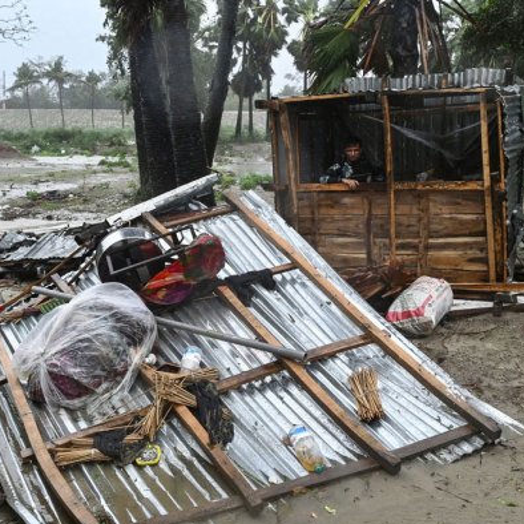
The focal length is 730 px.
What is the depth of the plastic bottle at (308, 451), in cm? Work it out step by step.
Endpoints: (291, 427), (323, 470)
Physical size: about 29.1 cm
Apparent size = sqrt((323 - 291)^2 + (470 - 427)^2) = 54 px
Depth = focal length * physical size / apparent size = 730 * 29.1 / 54 = 393.4 cm
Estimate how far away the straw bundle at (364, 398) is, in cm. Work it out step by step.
Endpoints: (361, 366), (371, 423)
Physical size: about 35.3 cm
Apparent size = sqrt((371 - 361)^2 + (423 - 366)^2) = 58 px
Depth = focal length * physical size / apparent size = 730 * 35.3 / 58 = 444.3 cm
